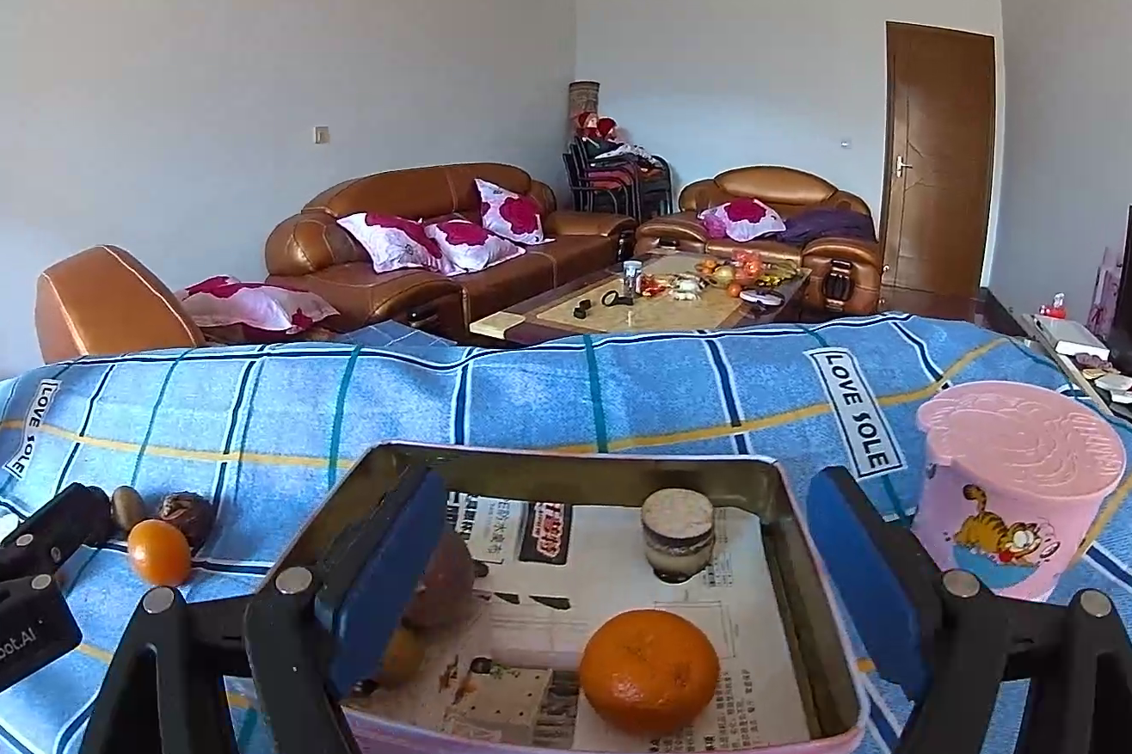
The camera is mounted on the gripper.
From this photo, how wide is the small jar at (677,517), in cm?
3.0 centimetres or so.

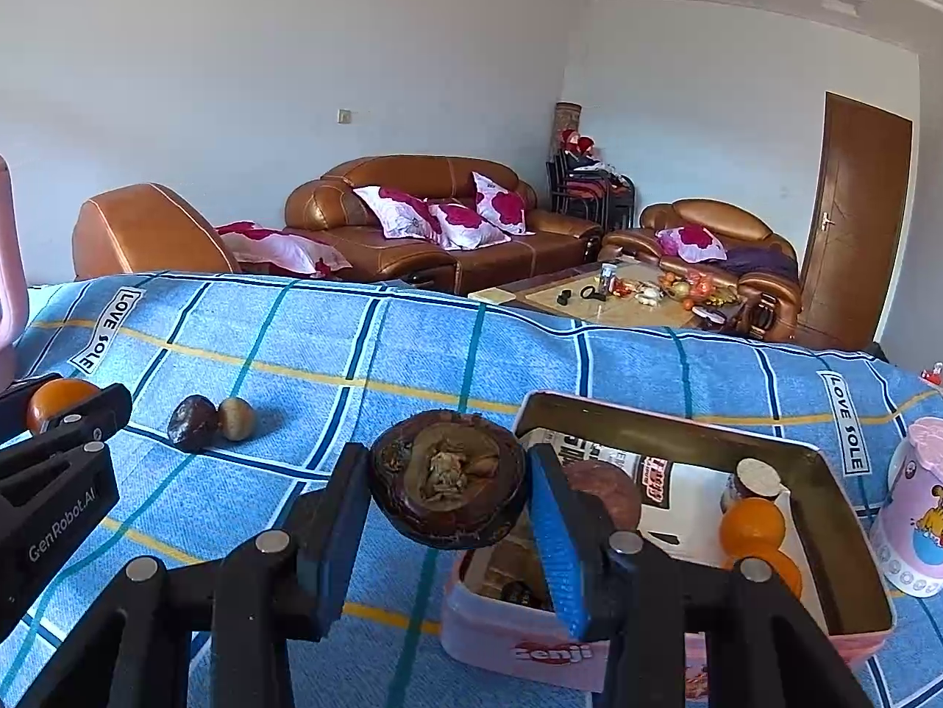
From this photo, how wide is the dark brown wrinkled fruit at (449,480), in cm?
3.7 centimetres or so.

